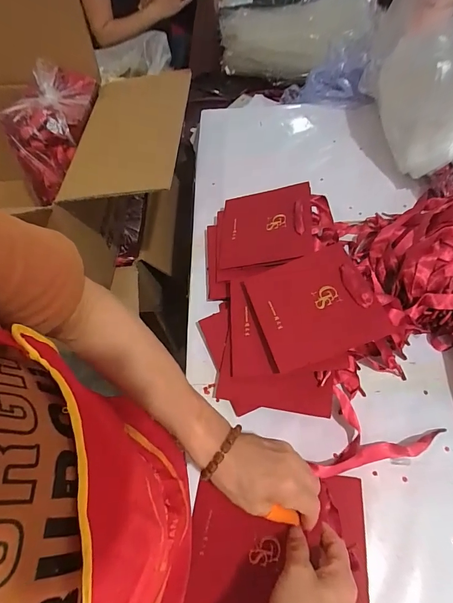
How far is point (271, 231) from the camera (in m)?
0.525
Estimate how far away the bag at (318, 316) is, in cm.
44.0
